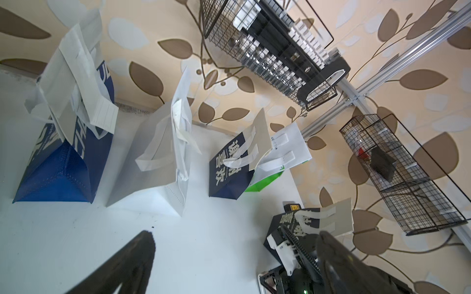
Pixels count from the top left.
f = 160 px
distance from fingertips to the white bag at (151, 186):
0.229 meters
